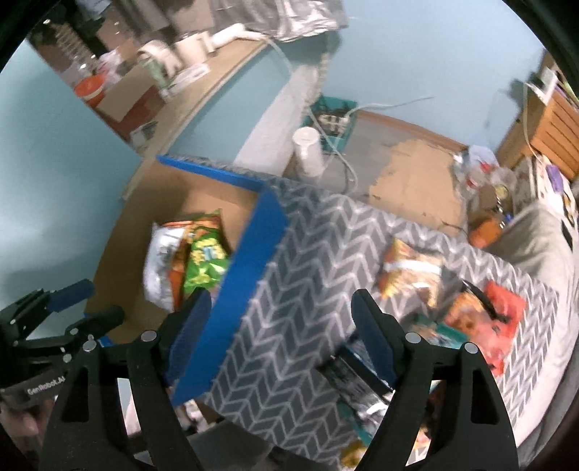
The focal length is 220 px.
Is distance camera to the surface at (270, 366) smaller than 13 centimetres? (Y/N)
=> N.
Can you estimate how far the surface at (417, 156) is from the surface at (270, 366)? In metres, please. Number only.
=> 1.270
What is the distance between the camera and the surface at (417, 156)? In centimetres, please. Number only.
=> 103.7
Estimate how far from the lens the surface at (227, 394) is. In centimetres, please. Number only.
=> 26.2
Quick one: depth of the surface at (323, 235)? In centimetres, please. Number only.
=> 31.1
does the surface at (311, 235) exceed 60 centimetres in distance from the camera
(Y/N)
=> N.
